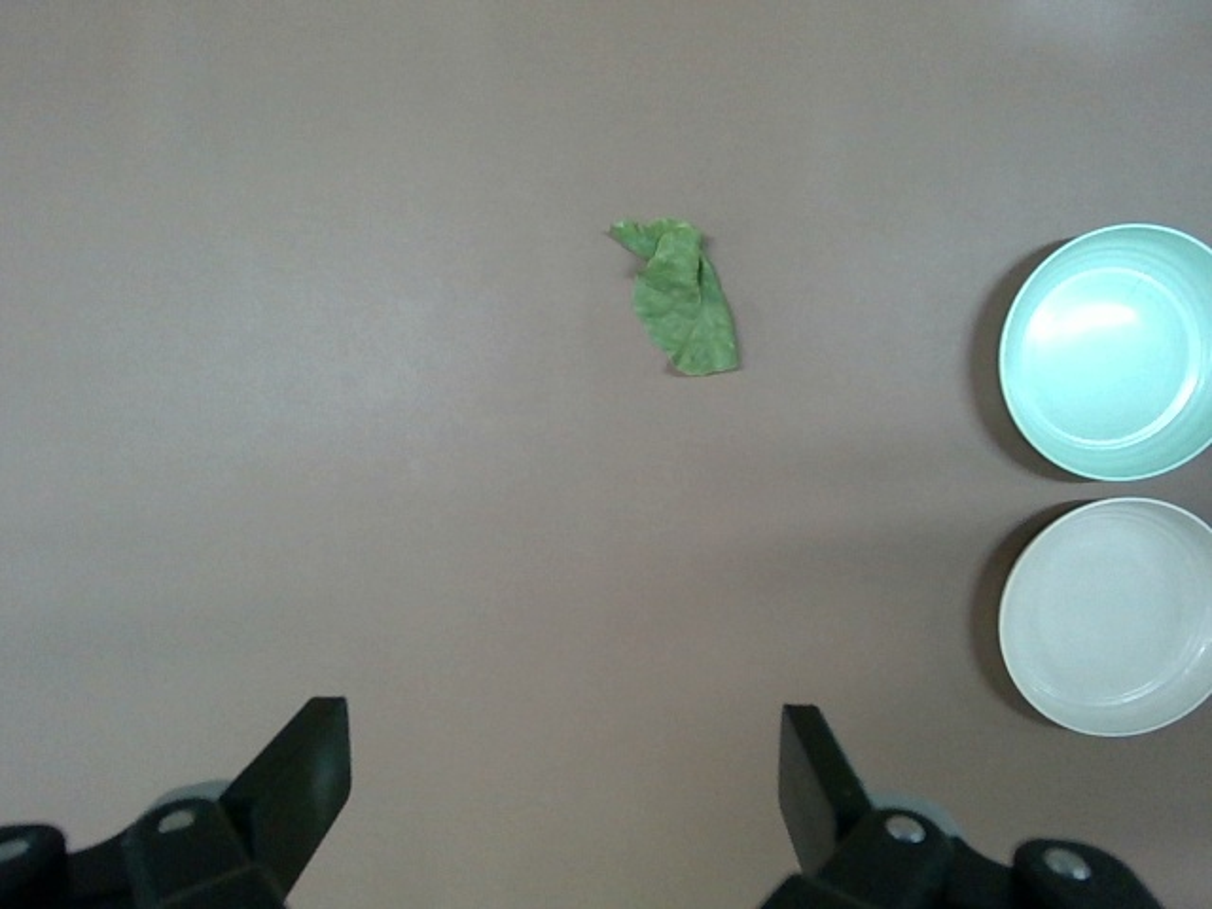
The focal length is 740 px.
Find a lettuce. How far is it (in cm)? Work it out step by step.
Location: (682, 302)
Opposite edges: (650, 222), (707, 375)
Span in pixels = sqrt((707 - 650)^2 + (375 - 222)^2) = 163 px
Actual span: about 12.8 cm
Distance from the camera = focal length * actual span / span in pixels = 740 * 12.8 / 163 = 58.1 cm
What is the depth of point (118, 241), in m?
0.58
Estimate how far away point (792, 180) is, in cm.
57.9
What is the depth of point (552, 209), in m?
0.58
